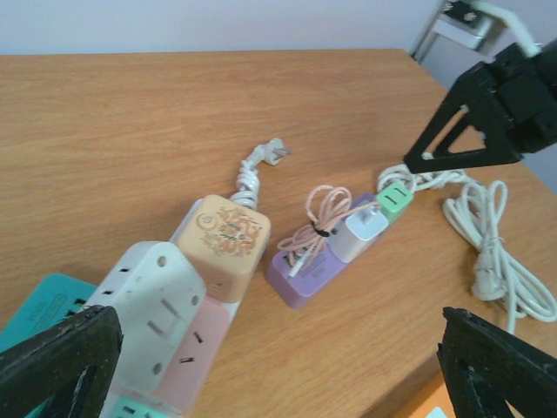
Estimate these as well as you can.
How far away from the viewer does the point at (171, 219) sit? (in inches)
Roughly 13.5 inches from the viewpoint.
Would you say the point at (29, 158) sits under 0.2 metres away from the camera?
no
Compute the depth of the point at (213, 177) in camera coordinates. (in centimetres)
Around 38.7 centimetres.
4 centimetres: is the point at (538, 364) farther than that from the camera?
yes
